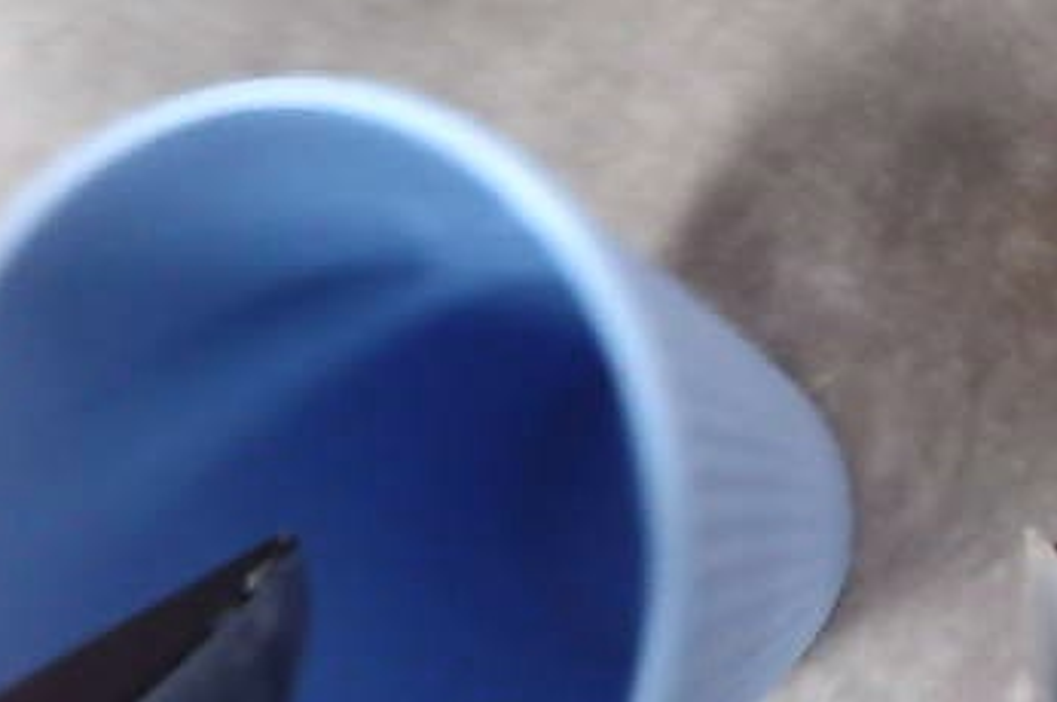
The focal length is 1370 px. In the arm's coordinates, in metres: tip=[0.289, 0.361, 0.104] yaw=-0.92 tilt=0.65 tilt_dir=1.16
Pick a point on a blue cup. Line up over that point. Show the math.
Blue cup: at (291, 306)
Going straight down, the gripper lands at: (704, 640)
Error right in the image ≈ -0.059 m
Error up in the image ≈ 0.036 m
Image right, in the arm's axes = (cos(yaw), sin(yaw)) = (cos(-0.92), sin(-0.92)) = (0.606, -0.796)
Image up, in the arm's axes = (-sin(yaw), cos(yaw)) = (0.796, 0.606)
Move = error right × image right + error up × image up = -0.059 × (0.606, -0.796) + 0.036 × (0.796, 0.606) = (-0.007, 0.069) m
New position = tip + move = (0.289, 0.361) + (-0.007, 0.069) = (0.282, 0.430) m
Distance to move = √((-0.007)² + 0.069²) = 0.069 m
Lined up before moving (within 0.02 m)? 0.069 ≥ 0.02, so no
